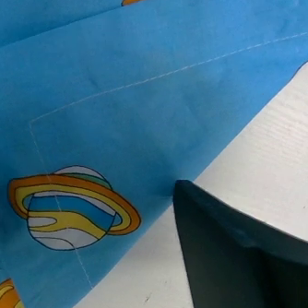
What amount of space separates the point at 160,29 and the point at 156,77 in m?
0.018

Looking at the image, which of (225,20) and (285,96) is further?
(285,96)

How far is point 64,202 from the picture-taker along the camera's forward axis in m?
0.150

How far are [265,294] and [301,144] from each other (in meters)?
0.124

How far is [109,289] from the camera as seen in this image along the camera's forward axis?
0.581 feet

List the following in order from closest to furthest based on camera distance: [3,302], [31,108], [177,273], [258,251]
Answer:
[258,251], [31,108], [3,302], [177,273]

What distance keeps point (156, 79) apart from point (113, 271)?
0.308 feet

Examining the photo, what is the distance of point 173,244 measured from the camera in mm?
179

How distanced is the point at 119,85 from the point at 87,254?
78 mm

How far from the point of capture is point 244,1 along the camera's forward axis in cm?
14.5

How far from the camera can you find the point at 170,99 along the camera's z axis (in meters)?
0.148

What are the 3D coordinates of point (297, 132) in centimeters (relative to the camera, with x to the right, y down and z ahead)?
(6.6, -1.0, 17.9)

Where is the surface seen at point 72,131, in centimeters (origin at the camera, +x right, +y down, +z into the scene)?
(-3.3, -0.9, 14.1)

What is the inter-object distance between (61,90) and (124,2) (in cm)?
4.0

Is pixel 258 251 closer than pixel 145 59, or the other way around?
pixel 258 251

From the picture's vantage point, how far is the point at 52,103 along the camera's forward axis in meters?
0.135

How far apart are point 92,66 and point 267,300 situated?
0.098 metres

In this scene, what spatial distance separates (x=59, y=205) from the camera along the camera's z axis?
0.150 metres

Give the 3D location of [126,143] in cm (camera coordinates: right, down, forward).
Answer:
(-1.2, -0.4, 14.8)

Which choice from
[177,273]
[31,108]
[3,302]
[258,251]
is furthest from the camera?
[177,273]

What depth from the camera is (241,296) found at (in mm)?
84

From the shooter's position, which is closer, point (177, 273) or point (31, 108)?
point (31, 108)

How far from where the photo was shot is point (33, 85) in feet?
0.430
